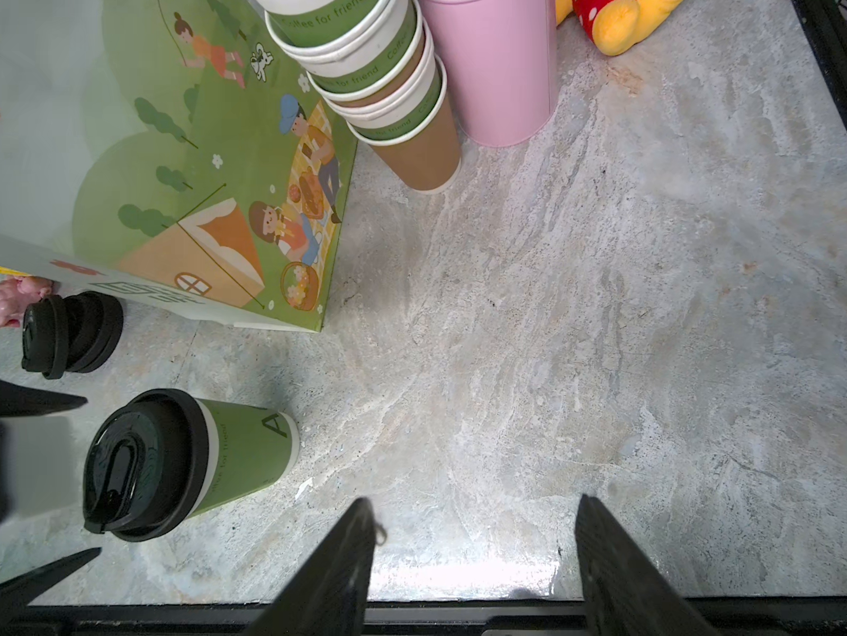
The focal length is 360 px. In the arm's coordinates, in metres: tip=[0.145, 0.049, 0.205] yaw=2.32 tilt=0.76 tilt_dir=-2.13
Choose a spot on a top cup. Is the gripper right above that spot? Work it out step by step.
Top cup: at (312, 23)
Where the gripper would land: (530, 449)
Offset right in the image ≈ -0.090 m
Offset up in the image ≈ 0.211 m
Image right, in the arm's axes = (cos(yaw), sin(yaw)) = (cos(2.32), sin(2.32)) = (-0.681, 0.732)
Image up, in the arm's axes = (-sin(yaw), cos(yaw)) = (-0.732, -0.681)
Move = offset right × image right + offset up × image up = -0.090 × (-0.681, 0.732) + 0.211 × (-0.732, -0.681) = (-0.093, -0.210) m
New position = tip + move = (0.145, 0.049) + (-0.093, -0.210) = (0.052, -0.161) m
Distance to move = √((-0.093)² + (-0.210)²) = 0.230 m
Lined up (within 0.02 m)? 0.230 ≥ 0.02, so no
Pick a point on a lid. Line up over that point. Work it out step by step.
Lid: at (139, 453)
Where the gripper would land: (530, 449)
Offset right in the image ≈ -0.232 m
Offset up in the image ≈ 0.003 m
Image right, in the arm's axes = (cos(yaw), sin(yaw)) = (cos(2.32), sin(2.32)) = (-0.681, 0.732)
Image up, in the arm's axes = (-sin(yaw), cos(yaw)) = (-0.732, -0.681)
Move = offset right × image right + offset up × image up = -0.232 × (-0.681, 0.732) + 0.003 × (-0.732, -0.681) = (0.156, -0.172) m
New position = tip + move = (0.145, 0.049) + (0.156, -0.172) = (0.301, -0.123) m
Distance to move = √(0.156² + (-0.172)²) = 0.232 m
Lined up before the move (within 0.02 m)? 0.232 ≥ 0.02, so no
